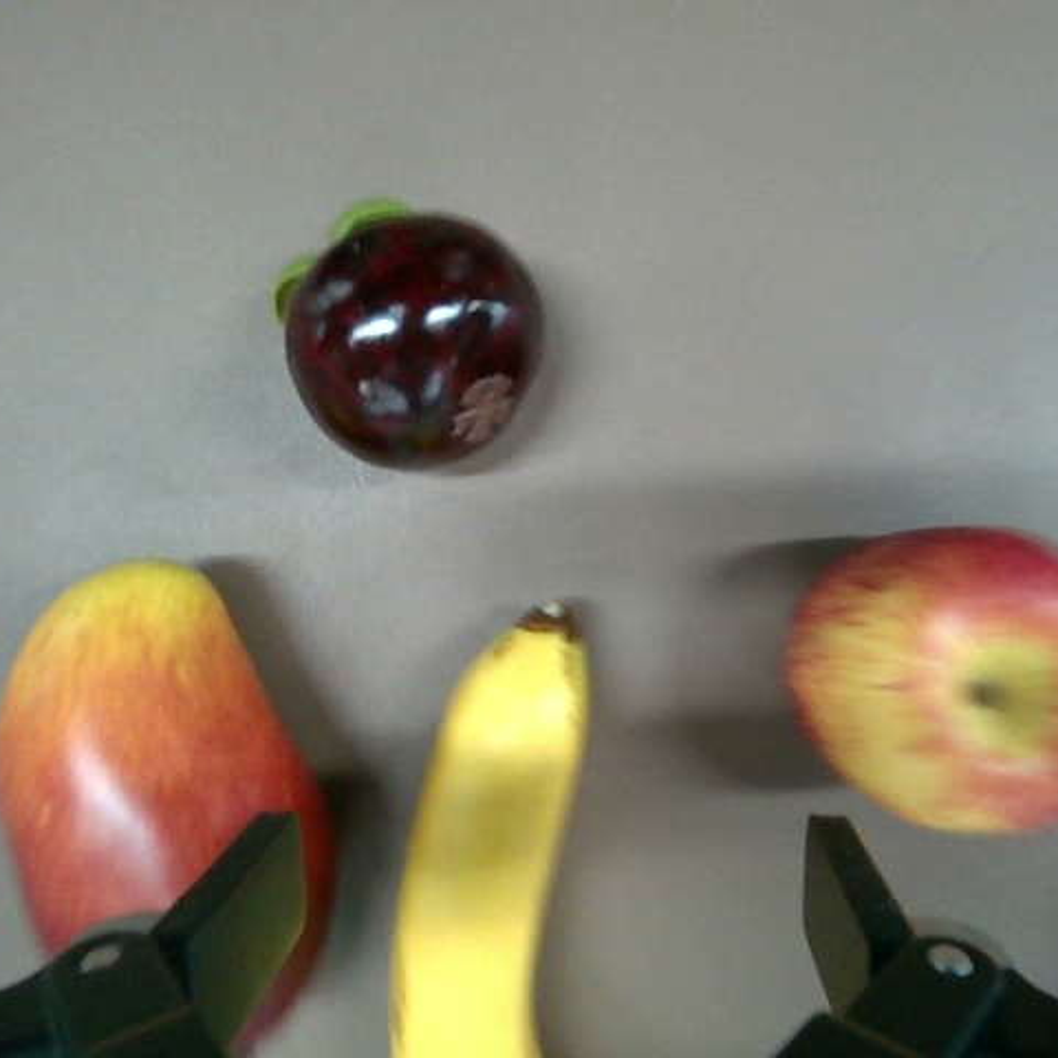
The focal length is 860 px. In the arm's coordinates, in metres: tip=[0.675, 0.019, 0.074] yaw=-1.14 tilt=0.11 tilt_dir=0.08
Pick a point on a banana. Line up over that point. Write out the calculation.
Banana: pixel (499, 787)
Going straight down, the gripper lands at: (557, 796)
Offset right in the image ≈ -0.014 m
Offset up in the image ≈ 0.003 m
Image right, in the arm's axes = (cos(yaw), sin(yaw)) = (cos(-1.14), sin(-1.14)) = (0.418, -0.909)
Image up, in the arm's axes = (-sin(yaw), cos(yaw)) = (0.909, 0.418)
Move = offset right × image right + offset up × image up = -0.014 × (0.418, -0.909) + 0.003 × (0.909, 0.418) = (-0.003, 0.014) m
Goal = tip + move = (0.675, 0.019) + (-0.003, 0.014) = (0.672, 0.033) m
Length of the move = √((-0.003)² + 0.014²) = 0.014 m
Lined up before the move (within 0.02 m)? 0.014 < 0.02, so yes
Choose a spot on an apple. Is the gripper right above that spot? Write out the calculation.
Apple: pixel (968, 677)
Going straight down, the gripper lands at: (557, 796)
Offset right in the image ≈ 0.088 m
Offset up in the image ≈ 0.031 m
Image right, in the arm's axes = (cos(yaw), sin(yaw)) = (cos(-1.14), sin(-1.14)) = (0.418, -0.909)
Image up, in the arm's axes = (-sin(yaw), cos(yaw)) = (0.909, 0.418)
Move = offset right × image right + offset up × image up = 0.088 × (0.418, -0.909) + 0.031 × (0.909, 0.418) = (0.065, -0.067) m
Goal = tip + move = (0.675, 0.019) + (0.065, -0.067) = (0.740, -0.048) m
Length of the move = √(0.065² + (-0.067)²) = 0.093 m
Lined up (within 0.02 m)? 0.093 ≥ 0.02, so no
